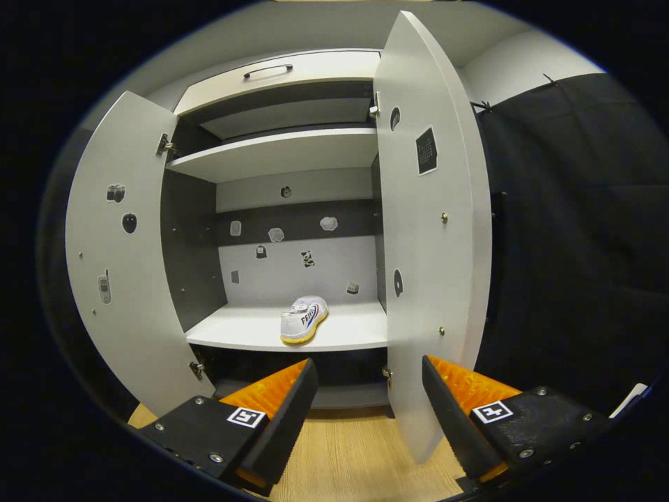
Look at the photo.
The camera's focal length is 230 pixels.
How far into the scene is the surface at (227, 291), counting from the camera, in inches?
27.0 inches

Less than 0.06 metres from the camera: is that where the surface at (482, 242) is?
nope

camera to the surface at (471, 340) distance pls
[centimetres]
11.9 centimetres

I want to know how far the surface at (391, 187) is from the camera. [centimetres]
29.1 centimetres

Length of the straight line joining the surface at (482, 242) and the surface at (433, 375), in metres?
0.098 metres

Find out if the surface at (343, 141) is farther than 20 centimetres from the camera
yep

